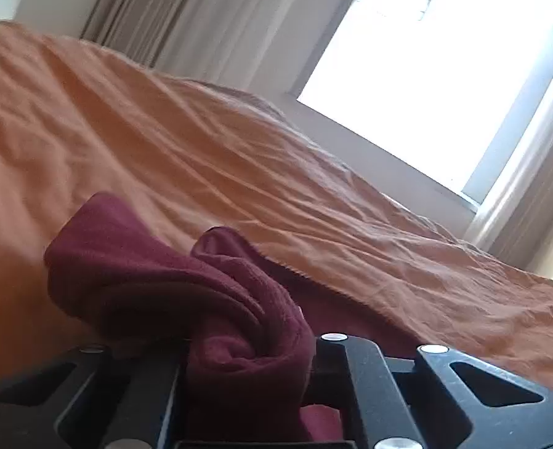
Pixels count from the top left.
> What's farther from the viewpoint: point x=375, y=194 or point x=552, y=240? Reply in plain English.
My answer is point x=552, y=240.
> depth of point x=433, y=315
Reply in plain English.
Approximately 0.49 m.
> Camera-to-point x=167, y=21 range? Reply in plain English.
Roughly 2.55 m from the viewpoint.
> Estimate how far from the lens point x=449, y=224 is. Reply in plain English.
Close to 2.88 m.
> please estimate depth for point x=6, y=401
Reply in plain English.
I'd estimate 0.07 m.
